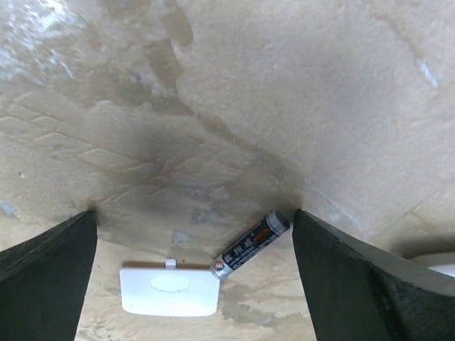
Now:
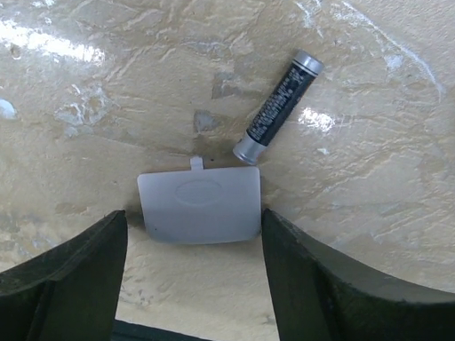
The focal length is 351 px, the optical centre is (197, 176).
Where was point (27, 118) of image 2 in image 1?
[27, 218]
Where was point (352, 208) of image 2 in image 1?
[288, 297]
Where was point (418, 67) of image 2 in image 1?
[351, 222]
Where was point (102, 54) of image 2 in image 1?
[101, 185]
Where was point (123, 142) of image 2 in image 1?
[111, 243]
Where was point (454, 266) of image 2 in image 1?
hidden
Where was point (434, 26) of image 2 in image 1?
[366, 200]
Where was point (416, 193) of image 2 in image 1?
hidden
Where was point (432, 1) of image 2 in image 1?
[368, 186]
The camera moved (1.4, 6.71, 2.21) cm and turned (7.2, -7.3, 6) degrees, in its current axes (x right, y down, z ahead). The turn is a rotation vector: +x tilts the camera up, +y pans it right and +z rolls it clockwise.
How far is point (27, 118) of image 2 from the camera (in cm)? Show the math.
Same point in image 1: (27, 218)
Lens distortion: small
Corrected for the turn = (27, 218) rotated by (-7.2, 7.3, -6) degrees = (83, 275)
Parallax in y = 275 - 118 = 157 px
Pixels from centre = 275 - 176 = 99 px
Depth = (focal length * move down - pixels from centre * move ahead) / parallax = (351 * 6.71 - 99 * 2.21) / 157 = (2355.21 - 218.79) / 157 = 2136.42 / 157 = 13.6 cm
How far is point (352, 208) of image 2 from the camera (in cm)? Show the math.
Same point in image 1: (288, 297)
Lens distortion: small
Corrected for the turn = (288, 297) rotated by (-7.2, 7.3, -6) degrees = (360, 342)
Parallax in y = 342 - 208 = 134 px
Pixels from centre = 342 - 176 = 166 px
Depth = (focal length * move down - pixels from centre * move ahead) / parallax = (351 * 6.71 - 166 * 2.21) / 134 = (2355.21 - 366.86) / 134 = 1988.35 / 134 = 14.8 cm
